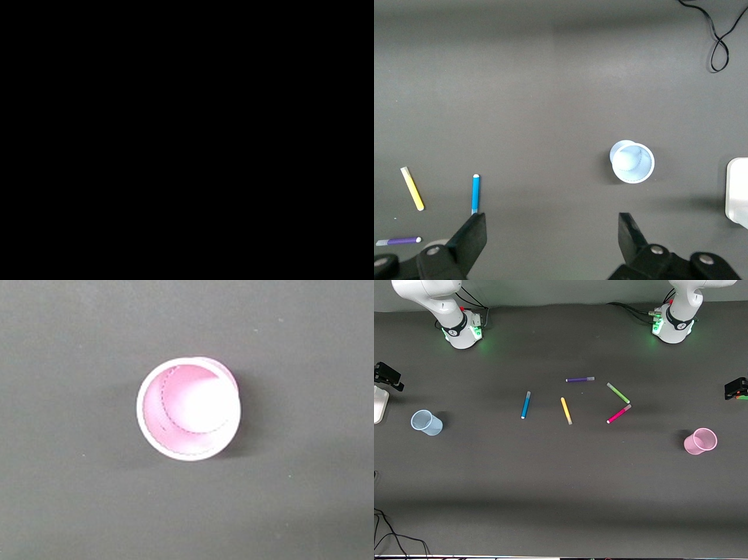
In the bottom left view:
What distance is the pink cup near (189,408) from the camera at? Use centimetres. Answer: 53.7
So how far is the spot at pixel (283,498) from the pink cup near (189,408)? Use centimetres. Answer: 14.2
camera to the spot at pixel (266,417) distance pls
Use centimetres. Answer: 53.4
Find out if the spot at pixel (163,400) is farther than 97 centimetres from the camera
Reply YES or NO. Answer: NO
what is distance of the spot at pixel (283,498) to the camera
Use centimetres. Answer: 54.6
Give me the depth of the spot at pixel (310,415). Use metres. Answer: 0.528
